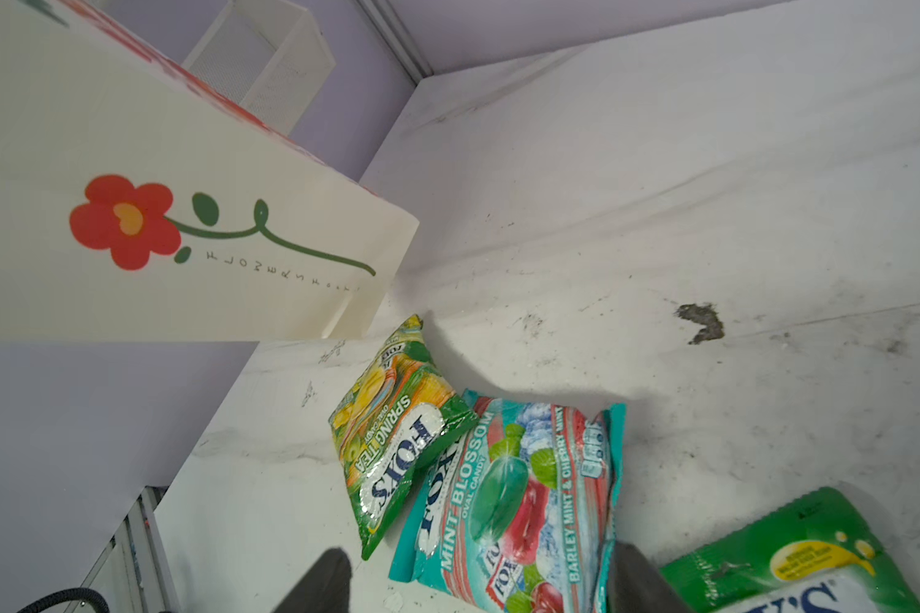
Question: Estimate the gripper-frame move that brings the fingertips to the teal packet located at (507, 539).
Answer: Right: 2.1 centimeters, down: 11.7 centimeters and forward: 9.7 centimeters

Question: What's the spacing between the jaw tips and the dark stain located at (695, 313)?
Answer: 23.3 centimeters

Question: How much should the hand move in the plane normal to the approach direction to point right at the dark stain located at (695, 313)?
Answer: Right: 14.7 centimeters and down: 2.4 centimeters

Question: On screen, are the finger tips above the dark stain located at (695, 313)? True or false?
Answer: False

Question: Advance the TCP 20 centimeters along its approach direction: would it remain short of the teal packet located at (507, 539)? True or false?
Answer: False

